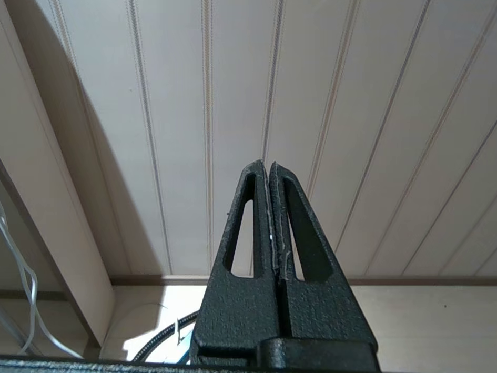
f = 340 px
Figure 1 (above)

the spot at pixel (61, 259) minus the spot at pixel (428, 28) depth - 118 mm
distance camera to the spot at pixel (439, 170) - 757 mm
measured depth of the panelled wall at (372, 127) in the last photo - 689 mm
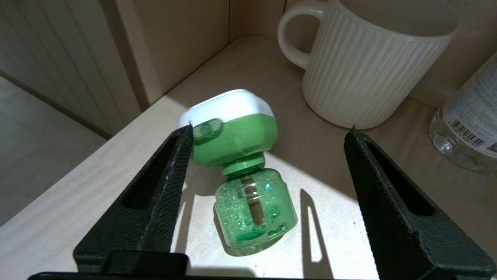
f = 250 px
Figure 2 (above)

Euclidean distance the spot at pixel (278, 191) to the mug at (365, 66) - 112 mm
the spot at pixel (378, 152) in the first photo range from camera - 731 mm
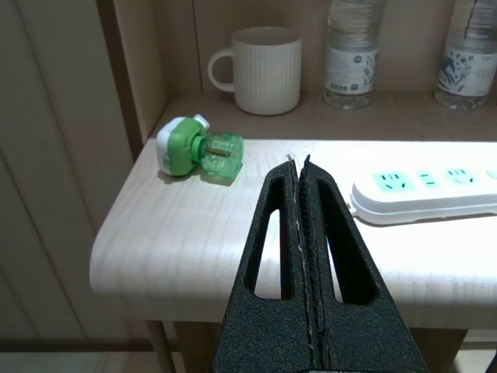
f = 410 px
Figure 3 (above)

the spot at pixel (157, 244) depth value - 364 mm
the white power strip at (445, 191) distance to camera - 354 mm
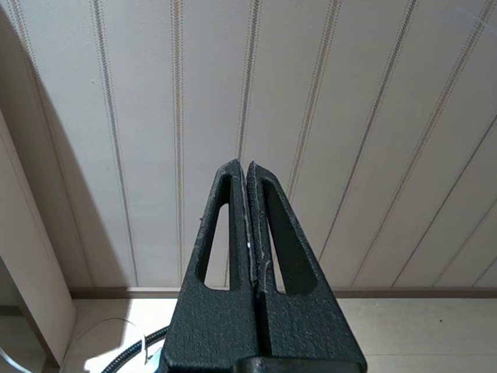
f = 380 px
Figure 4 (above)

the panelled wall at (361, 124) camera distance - 708 mm
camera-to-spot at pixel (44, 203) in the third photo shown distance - 820 mm
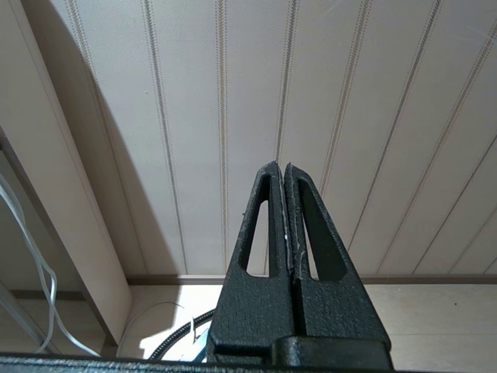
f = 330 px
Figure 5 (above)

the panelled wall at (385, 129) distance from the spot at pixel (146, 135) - 498 mm
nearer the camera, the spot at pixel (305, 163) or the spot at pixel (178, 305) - The spot at pixel (305, 163)
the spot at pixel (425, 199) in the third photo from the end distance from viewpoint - 349 mm
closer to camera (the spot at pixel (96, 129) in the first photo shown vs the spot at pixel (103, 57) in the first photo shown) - The spot at pixel (103, 57) in the first photo shown
